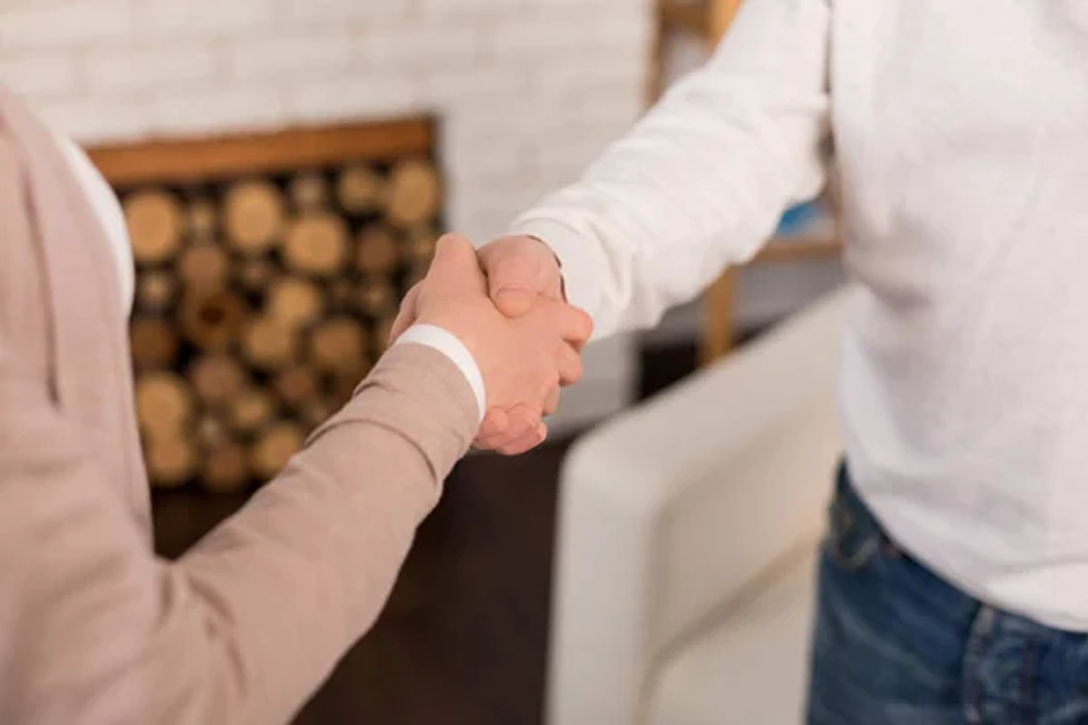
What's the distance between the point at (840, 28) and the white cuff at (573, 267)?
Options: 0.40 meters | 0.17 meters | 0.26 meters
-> 0.26 meters
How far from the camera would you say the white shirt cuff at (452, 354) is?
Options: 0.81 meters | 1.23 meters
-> 1.23 meters
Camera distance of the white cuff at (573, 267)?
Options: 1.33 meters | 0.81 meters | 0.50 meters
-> 1.33 meters
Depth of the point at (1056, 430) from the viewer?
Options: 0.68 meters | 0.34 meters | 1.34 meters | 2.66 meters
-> 1.34 meters
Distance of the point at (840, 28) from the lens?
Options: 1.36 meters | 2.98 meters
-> 1.36 meters
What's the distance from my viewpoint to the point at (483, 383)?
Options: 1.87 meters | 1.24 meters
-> 1.24 meters
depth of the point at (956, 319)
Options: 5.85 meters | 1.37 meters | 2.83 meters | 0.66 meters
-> 1.37 meters
